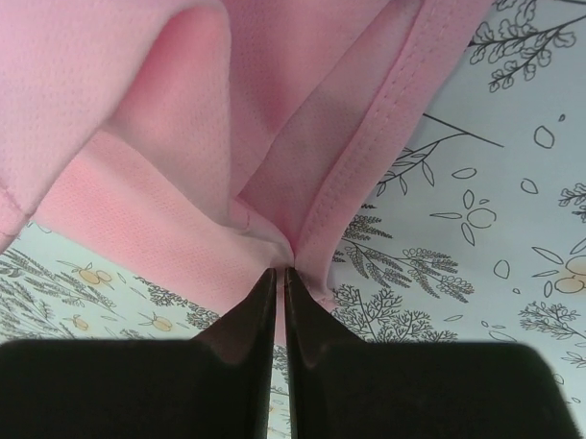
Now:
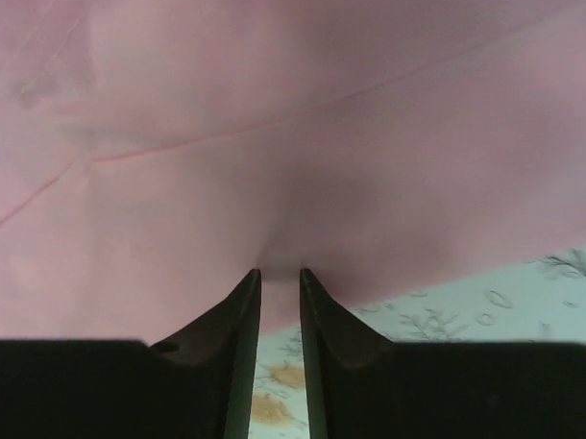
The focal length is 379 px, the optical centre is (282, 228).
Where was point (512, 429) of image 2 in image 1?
on the gripper
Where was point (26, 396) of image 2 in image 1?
on the gripper
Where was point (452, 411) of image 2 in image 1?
on the gripper
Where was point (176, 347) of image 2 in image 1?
on the gripper
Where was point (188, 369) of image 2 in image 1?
on the gripper
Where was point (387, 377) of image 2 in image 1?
on the gripper
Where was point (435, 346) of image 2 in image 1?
on the gripper
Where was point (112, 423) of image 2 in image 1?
on the gripper
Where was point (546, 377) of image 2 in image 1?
on the gripper
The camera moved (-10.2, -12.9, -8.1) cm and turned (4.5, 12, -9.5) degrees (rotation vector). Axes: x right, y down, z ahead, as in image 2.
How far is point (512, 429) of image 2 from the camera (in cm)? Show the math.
Same point in image 1: it moves with the camera, so can't triangulate
Estimated depth ≈ 2.9 cm
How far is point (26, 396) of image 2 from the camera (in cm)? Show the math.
Same point in image 1: it moves with the camera, so can't triangulate
Estimated depth ≈ 3.1 cm
